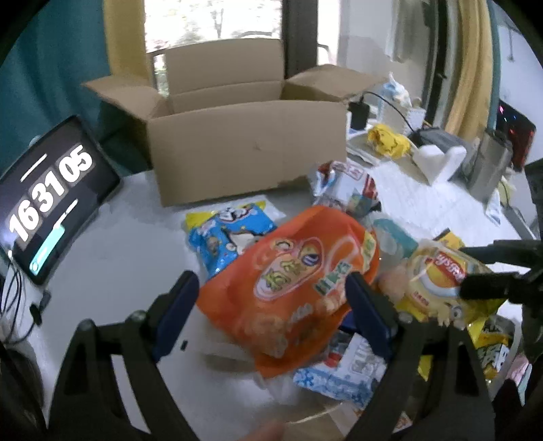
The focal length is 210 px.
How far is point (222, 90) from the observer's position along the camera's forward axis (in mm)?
376

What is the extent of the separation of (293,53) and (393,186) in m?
0.37

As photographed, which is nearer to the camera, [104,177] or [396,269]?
[396,269]

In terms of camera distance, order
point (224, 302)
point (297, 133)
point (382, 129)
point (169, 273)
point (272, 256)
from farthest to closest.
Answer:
point (382, 129)
point (297, 133)
point (169, 273)
point (272, 256)
point (224, 302)

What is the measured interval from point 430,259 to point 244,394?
0.588 ft

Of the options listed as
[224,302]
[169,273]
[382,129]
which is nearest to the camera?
[224,302]

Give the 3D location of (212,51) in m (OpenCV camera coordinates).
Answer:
(-0.120, -0.349, 0.315)

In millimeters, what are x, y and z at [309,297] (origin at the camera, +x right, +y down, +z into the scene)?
(26, 51, 128)

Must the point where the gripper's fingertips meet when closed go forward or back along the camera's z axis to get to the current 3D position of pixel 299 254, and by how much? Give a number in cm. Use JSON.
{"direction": "forward", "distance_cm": 3.3}

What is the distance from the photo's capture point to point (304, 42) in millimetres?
348

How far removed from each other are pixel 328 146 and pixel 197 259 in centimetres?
21.7

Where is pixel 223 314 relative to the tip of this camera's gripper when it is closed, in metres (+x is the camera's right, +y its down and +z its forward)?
(-0.033, 0.033, 0.004)

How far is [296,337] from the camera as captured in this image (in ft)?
0.36

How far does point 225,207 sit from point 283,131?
0.12m

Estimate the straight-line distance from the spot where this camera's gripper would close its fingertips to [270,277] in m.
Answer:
0.02

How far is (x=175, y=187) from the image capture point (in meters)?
0.22

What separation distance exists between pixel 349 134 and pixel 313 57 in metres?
0.22

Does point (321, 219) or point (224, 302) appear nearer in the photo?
point (224, 302)

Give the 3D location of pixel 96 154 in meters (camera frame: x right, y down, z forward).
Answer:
(-0.295, -0.111, 0.249)

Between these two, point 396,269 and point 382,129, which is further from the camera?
point 382,129

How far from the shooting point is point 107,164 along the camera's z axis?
0.27 metres

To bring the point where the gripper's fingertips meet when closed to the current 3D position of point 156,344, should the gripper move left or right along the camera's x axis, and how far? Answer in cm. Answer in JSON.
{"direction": "left", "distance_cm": 4.2}

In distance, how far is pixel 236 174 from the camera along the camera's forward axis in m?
0.24

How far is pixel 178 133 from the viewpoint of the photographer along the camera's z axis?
0.20 m

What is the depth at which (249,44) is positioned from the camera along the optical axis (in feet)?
1.08

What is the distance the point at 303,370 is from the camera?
0.346ft

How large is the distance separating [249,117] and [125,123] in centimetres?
26.9
